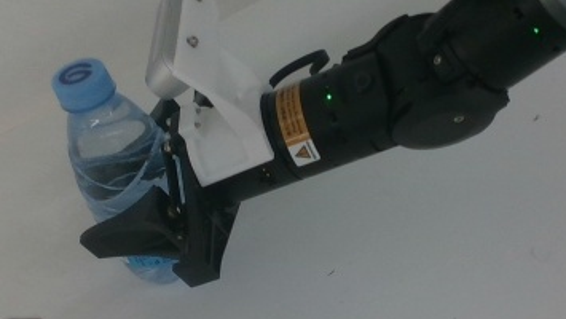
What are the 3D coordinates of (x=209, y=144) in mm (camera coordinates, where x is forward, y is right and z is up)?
(429, -43, 9)

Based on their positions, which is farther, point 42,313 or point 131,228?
point 42,313

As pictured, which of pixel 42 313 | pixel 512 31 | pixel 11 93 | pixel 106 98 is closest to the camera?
pixel 512 31

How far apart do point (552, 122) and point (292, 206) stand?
0.235 metres

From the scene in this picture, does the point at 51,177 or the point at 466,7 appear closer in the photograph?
the point at 466,7

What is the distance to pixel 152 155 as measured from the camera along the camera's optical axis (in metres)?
0.442

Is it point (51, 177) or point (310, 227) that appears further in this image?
point (51, 177)

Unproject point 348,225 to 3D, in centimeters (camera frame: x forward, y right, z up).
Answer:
(54.2, 4.9, -5.0)

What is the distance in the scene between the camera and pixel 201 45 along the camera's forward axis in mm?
393

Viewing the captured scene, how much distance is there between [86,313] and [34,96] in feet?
0.878

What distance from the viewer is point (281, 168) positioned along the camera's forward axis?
16.92 inches

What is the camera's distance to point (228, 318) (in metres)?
0.494

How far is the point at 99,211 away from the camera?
0.461 meters

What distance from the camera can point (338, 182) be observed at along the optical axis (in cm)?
57.4

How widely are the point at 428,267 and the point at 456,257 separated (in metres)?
0.023

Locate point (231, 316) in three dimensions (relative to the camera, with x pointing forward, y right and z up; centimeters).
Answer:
(49.5, -3.5, -10.8)

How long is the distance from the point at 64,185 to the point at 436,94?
1.126 feet

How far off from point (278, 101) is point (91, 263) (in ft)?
0.695

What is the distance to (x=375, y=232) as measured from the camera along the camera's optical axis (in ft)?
1.757

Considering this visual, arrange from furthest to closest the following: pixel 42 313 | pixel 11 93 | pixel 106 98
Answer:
pixel 11 93 → pixel 42 313 → pixel 106 98

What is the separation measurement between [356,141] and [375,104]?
26 mm

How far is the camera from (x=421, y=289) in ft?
1.634

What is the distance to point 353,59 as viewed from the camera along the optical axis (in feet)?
1.362
